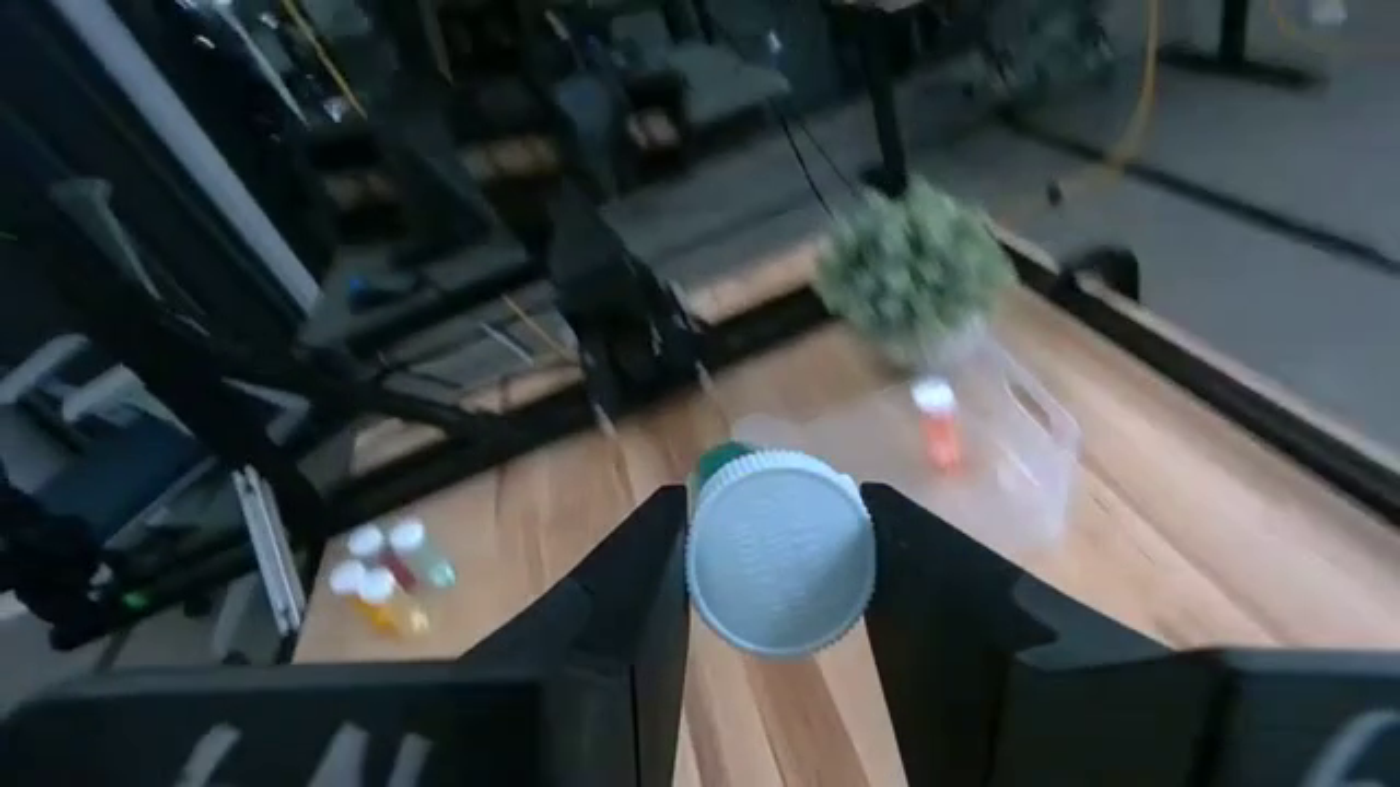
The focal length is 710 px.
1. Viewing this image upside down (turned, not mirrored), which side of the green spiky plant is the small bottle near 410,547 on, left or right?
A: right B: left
A
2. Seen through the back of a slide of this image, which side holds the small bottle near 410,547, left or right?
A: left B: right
B
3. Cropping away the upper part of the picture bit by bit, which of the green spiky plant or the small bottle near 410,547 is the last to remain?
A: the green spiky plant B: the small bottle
B
